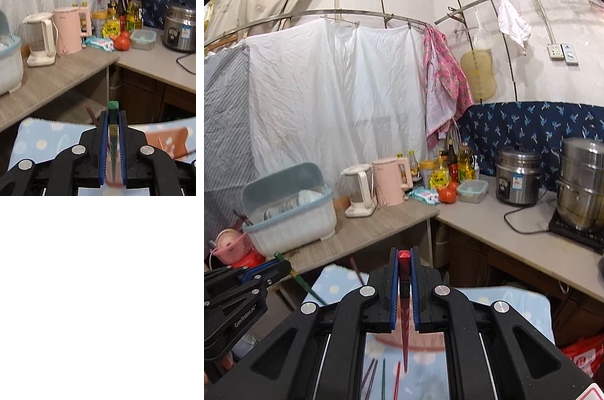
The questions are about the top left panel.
1. For this image, determine the depth of the spot at pixel column 65, row 59. Tell me briefly.
That's 83.0 centimetres.
2. For this image, determine the depth of the spot at pixel column 99, row 45. Tell me briefly.
That's 91.9 centimetres.
3. For this image, determine the depth of the spot at pixel column 174, row 139. Tell me briefly.
That's 36.7 centimetres.
4. For this image, determine the depth of the spot at pixel column 148, row 19. Tell me briefly.
That's 124.8 centimetres.
5. For this image, determine the depth of the spot at pixel column 91, row 161. Tell me briefly.
That's 7.7 centimetres.
6. For this image, determine the depth of the spot at pixel column 92, row 26. Tell me briefly.
That's 102.2 centimetres.
7. What's the z-distance of the spot at pixel column 122, row 85 from the camera? Tell me briefly.
It's roughly 107.9 centimetres from the lens.
8. Say how far the spot at pixel column 122, row 85 is from the spot at pixel column 91, row 161. Tell me briefly.
That's roughly 101.9 centimetres.
